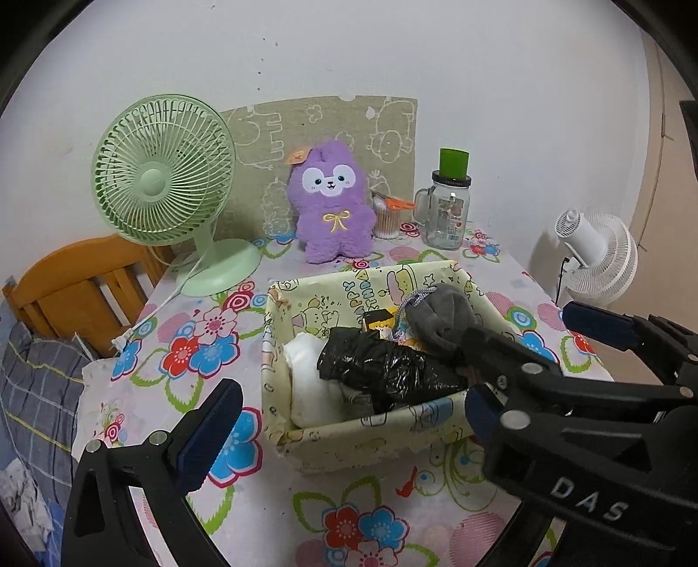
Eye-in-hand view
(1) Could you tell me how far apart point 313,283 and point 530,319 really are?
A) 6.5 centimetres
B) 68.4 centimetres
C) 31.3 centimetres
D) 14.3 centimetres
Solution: C
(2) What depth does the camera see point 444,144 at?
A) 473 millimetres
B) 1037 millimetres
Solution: A
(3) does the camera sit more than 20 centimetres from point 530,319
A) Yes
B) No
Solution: A
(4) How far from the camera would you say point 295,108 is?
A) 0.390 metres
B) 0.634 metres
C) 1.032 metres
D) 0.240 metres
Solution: A
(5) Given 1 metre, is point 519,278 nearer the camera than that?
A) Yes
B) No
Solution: A
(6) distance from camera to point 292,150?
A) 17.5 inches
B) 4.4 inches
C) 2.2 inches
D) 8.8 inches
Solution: A
